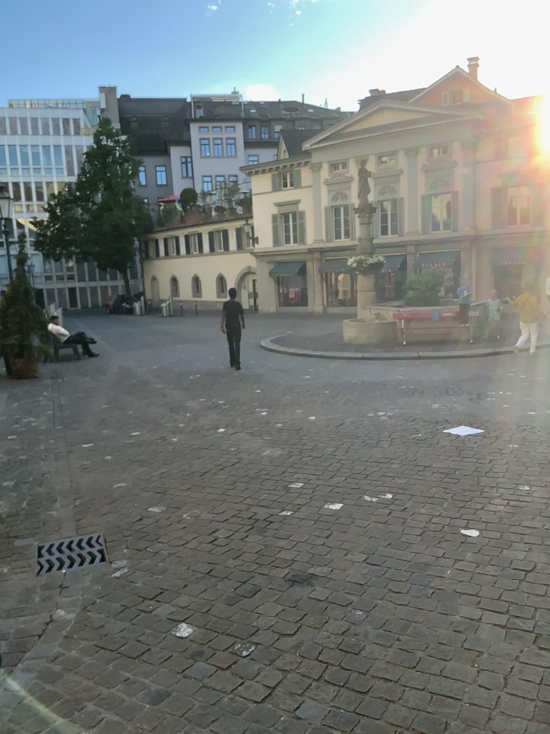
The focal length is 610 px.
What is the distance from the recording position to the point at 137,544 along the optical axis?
3.45 m

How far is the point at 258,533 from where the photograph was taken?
3506 millimetres

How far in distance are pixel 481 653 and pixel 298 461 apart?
9.02 ft

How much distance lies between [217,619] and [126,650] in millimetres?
393

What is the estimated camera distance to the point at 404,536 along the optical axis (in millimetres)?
3355

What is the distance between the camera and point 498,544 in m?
3.19

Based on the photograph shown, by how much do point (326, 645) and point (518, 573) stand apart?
1.08 m

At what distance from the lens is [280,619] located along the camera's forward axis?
2.55 m

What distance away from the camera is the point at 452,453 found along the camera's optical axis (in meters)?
4.88

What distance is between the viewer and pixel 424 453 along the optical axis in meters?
4.93

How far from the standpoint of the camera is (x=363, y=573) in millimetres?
2932

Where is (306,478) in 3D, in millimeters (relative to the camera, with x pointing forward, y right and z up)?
(4488, 239, -875)

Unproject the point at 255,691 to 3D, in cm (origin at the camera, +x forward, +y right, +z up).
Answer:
(210, -6, -113)

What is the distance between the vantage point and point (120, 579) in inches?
119

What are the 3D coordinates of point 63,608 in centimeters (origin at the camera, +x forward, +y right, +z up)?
(276, -95, -112)

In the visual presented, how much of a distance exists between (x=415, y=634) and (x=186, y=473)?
2656 millimetres
